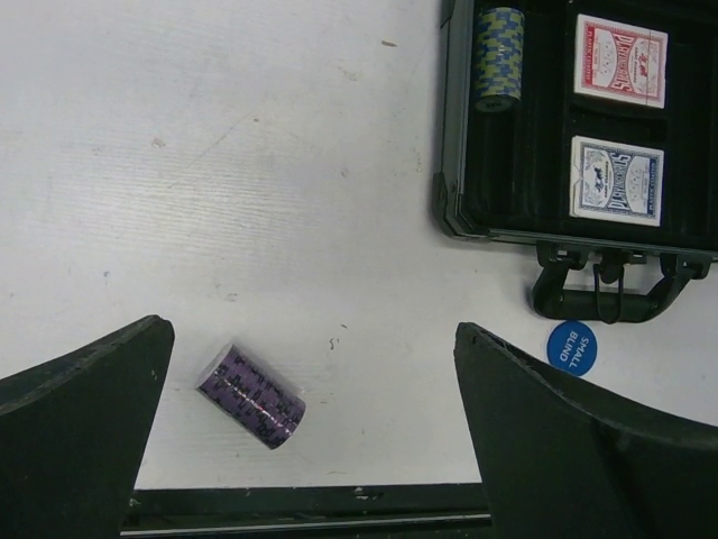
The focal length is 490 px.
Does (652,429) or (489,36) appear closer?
(652,429)

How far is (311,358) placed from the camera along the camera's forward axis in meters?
0.36

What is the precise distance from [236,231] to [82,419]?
0.26m

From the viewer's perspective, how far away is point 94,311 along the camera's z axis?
1.049 feet

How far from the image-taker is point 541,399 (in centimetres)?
9.1

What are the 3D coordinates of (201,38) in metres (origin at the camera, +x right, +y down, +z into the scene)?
(-0.114, -0.167, 0.344)

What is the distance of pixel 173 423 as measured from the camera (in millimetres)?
334

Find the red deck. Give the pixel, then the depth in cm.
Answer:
(619, 61), 41.8 cm

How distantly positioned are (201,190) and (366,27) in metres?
0.18

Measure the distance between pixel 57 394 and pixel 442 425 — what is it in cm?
34.8

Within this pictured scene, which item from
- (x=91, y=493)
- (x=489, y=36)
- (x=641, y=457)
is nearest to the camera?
(x=641, y=457)

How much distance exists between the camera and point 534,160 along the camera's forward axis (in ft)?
1.31

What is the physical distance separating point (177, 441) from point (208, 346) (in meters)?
0.07

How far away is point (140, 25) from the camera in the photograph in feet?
1.09

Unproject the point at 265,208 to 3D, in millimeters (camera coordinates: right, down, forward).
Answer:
(-69, -45, 356)

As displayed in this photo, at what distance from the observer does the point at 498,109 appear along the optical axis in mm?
387

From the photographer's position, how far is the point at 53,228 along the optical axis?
31.3 centimetres

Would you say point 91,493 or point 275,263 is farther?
point 275,263
